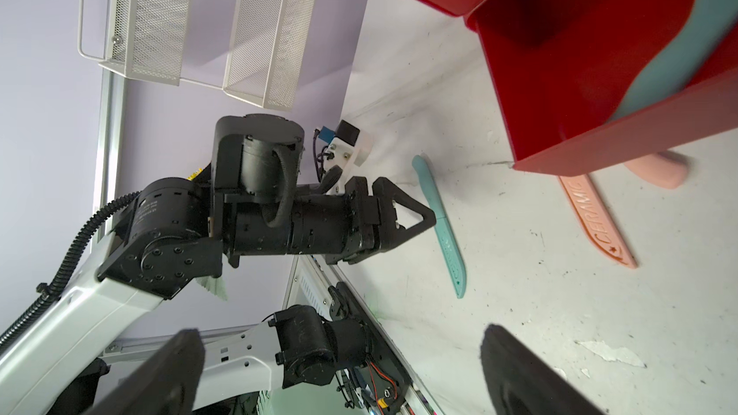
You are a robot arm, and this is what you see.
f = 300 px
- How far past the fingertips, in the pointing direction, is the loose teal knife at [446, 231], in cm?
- 22.7 cm.
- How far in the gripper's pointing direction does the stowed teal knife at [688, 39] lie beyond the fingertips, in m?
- 0.095 m.
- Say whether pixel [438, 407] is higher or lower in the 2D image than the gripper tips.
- Lower.
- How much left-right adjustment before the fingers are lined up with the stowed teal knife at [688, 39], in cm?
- 17.0 cm to the right.
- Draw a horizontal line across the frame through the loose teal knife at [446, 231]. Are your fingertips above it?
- No.
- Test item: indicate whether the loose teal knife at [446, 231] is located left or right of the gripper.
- Right.
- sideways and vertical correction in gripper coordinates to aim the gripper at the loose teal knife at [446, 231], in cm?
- 12.8 cm to the right / 12.6 cm down.
